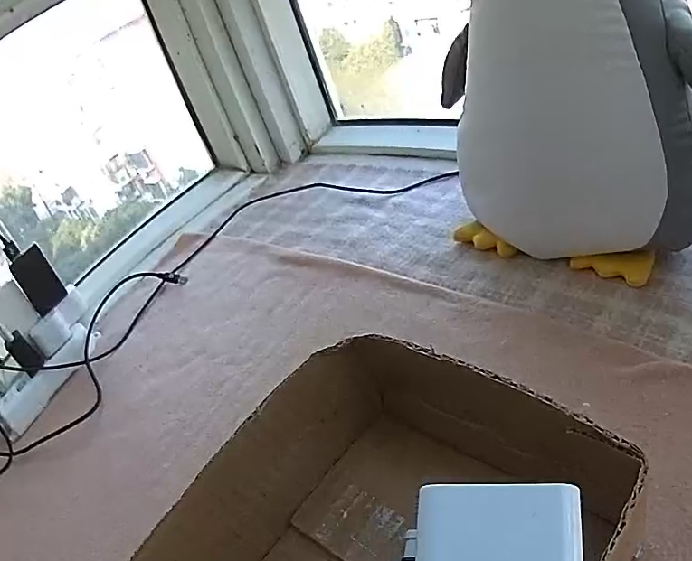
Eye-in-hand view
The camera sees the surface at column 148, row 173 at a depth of 662 millimeters.
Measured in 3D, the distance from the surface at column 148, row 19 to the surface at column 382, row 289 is 483 millimeters.
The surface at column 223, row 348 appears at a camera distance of 433 millimeters.
